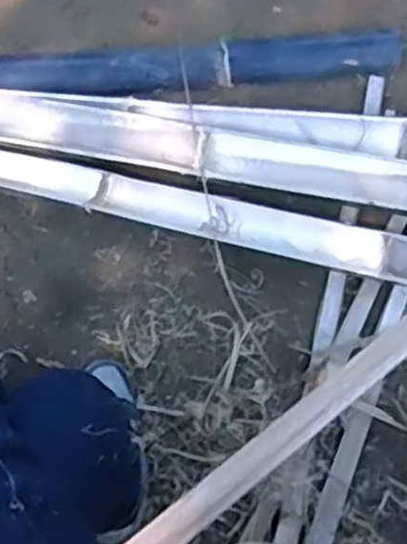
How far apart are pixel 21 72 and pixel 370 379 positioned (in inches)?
45.09

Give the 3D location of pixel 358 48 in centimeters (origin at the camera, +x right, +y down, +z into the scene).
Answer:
(29.7, -42.8, 143.4)

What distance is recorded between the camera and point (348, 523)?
1.04m

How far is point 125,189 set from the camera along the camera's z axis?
125.1cm

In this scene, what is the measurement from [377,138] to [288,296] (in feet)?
1.08

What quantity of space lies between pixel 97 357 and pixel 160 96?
20.28 inches

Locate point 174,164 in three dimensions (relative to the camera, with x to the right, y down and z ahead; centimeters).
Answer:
(-4.9, -18.1, 126.3)

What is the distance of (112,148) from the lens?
1.28 metres

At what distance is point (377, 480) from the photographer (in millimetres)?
1075

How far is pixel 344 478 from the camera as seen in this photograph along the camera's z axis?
41.93 inches

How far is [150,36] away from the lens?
153.9cm

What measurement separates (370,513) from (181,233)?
1.632 ft

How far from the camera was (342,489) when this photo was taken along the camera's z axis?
1.06m

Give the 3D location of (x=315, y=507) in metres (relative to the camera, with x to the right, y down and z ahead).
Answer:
(0.147, 0.310, 1.037)

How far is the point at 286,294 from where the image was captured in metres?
1.20

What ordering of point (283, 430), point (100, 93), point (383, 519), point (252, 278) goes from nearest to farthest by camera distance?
1. point (283, 430)
2. point (383, 519)
3. point (252, 278)
4. point (100, 93)

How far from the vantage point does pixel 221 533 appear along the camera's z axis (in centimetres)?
102.0

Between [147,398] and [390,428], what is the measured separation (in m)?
0.35

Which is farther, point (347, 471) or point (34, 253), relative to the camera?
point (34, 253)

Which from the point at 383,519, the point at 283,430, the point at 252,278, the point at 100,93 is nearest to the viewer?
the point at 283,430

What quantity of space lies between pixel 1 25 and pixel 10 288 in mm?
603

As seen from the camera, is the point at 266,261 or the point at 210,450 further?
the point at 266,261

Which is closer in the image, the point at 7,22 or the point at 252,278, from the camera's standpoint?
the point at 252,278
